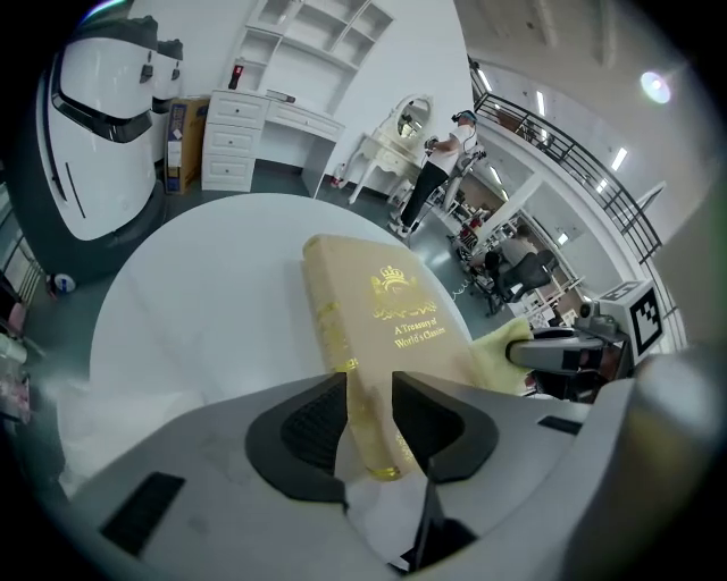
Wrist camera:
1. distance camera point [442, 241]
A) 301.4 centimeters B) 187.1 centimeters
A
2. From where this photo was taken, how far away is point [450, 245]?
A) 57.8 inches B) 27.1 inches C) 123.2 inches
C
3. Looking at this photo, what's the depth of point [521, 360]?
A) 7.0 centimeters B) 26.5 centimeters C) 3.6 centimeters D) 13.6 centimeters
D
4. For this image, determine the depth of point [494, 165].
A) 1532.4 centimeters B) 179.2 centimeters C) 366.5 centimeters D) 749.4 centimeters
C
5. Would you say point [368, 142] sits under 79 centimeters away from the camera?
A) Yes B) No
B
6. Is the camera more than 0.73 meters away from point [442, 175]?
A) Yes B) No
A
